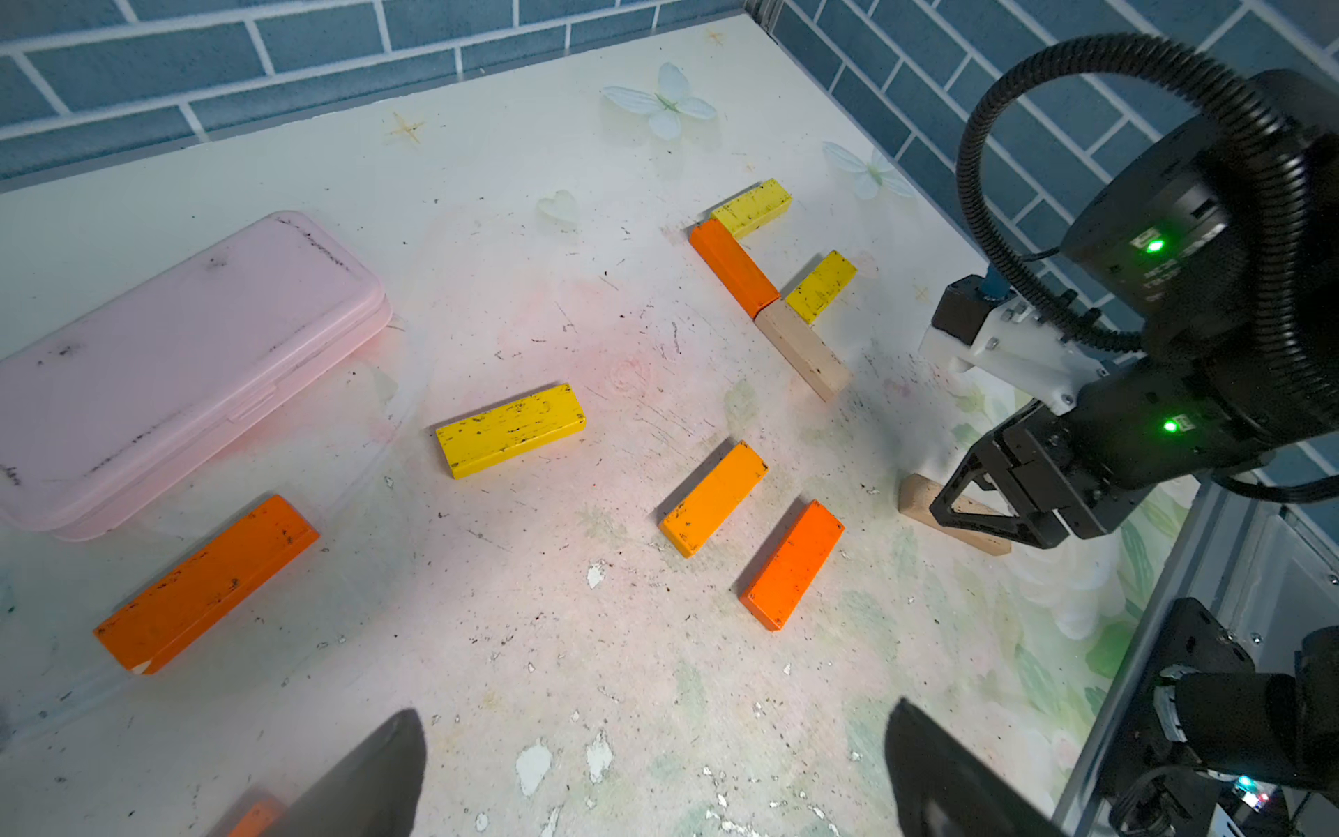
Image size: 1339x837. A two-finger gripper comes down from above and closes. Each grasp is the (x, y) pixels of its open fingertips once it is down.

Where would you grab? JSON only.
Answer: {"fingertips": [[762, 534], [817, 591]]}

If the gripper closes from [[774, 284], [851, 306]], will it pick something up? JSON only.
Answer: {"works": true}

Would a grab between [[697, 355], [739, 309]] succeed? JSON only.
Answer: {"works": false, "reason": "finger_hits_object"}

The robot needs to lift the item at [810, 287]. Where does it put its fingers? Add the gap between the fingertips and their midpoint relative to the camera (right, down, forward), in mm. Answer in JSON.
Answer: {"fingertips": [[803, 272], [840, 303]], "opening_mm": 43, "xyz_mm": [152, -134, 427]}

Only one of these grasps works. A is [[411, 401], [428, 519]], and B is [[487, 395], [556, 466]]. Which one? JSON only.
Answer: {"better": "B", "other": "misses"}

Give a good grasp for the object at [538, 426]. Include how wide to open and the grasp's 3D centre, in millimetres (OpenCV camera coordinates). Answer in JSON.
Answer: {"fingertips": [[500, 397], [529, 470]], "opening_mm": 52, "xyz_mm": [-92, -7, 307]}

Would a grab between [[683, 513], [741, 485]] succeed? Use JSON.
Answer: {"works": false, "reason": "too_narrow"}

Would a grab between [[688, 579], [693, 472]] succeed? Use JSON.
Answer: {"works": false, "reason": "slips"}

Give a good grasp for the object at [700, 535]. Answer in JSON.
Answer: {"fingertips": [[688, 472], [737, 527]]}

